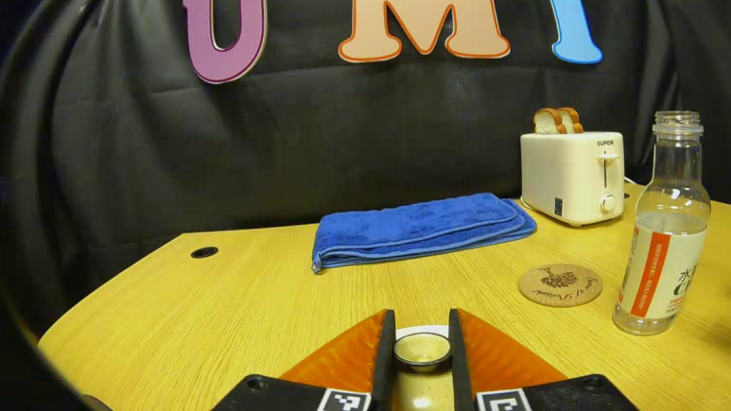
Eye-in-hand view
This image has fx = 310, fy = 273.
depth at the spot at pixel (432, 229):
43.0 cm.
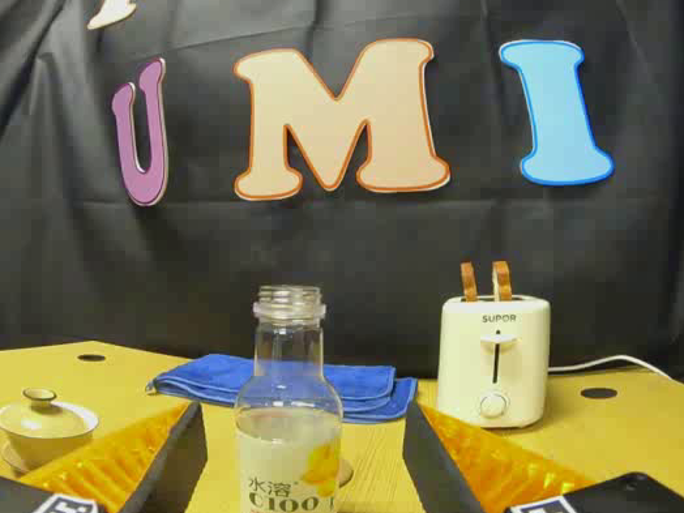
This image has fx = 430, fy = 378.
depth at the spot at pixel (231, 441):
40.0 cm.
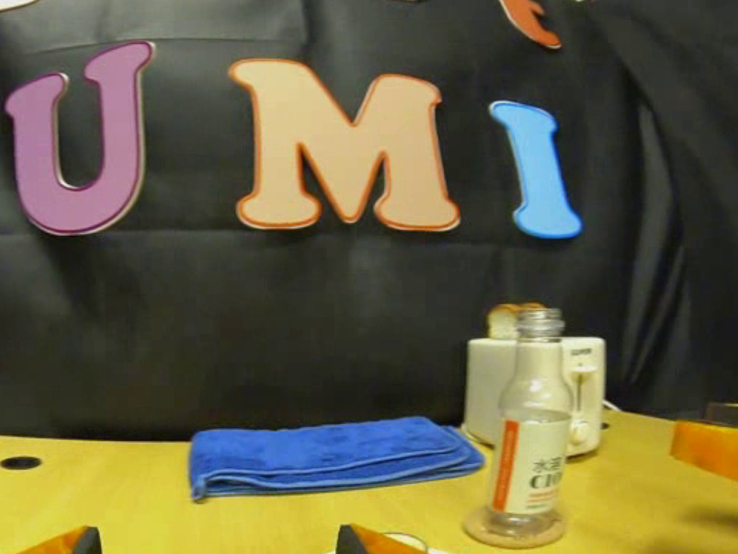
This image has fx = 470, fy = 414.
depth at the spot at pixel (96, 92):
51.5 cm.
